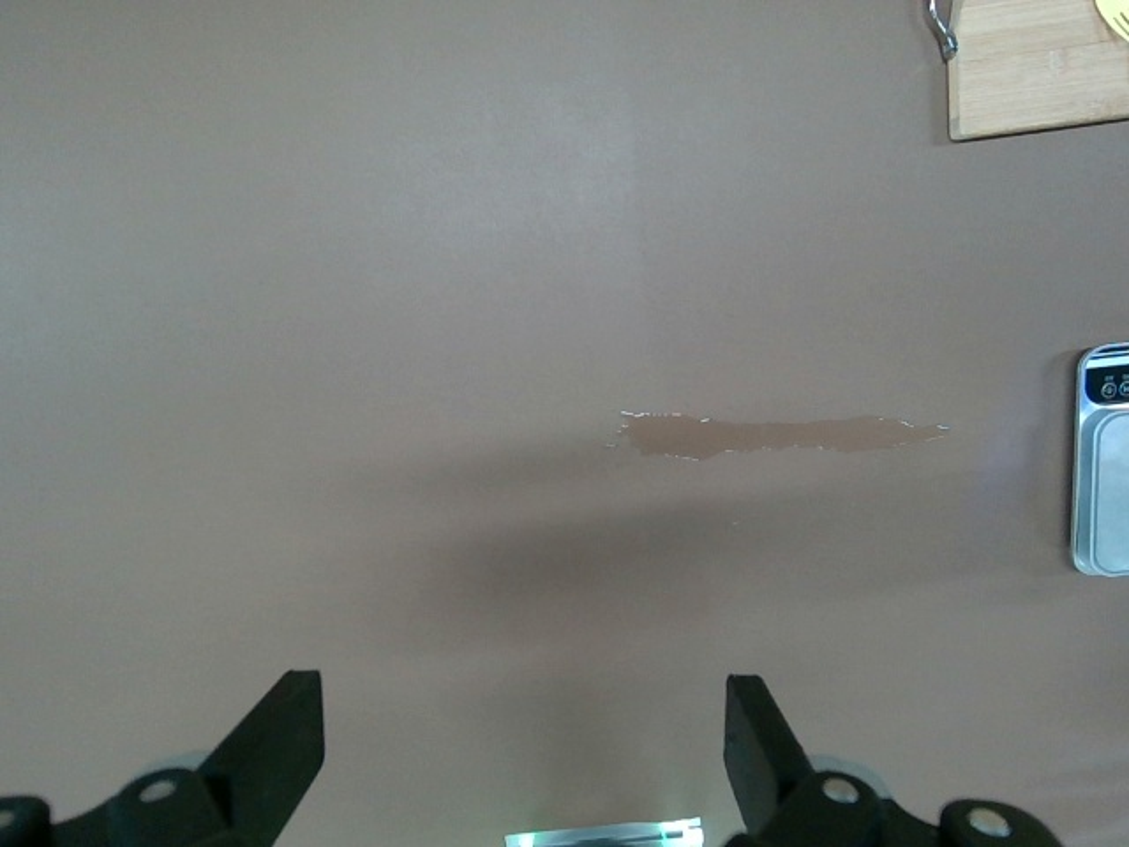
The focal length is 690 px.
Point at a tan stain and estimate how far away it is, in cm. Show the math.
Position in the image: (683, 436)
Edges: (621, 435), (923, 441)
Span in the image = √((923 - 621)² + (441 - 435)²) = 302 px
Physical span ≈ 26.2 cm
Depth = focal length · physical span / span in the image = 690 · 26.2 / 302 = 59.9 cm
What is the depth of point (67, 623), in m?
0.626
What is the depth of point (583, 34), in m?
0.523
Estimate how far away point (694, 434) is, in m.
0.589
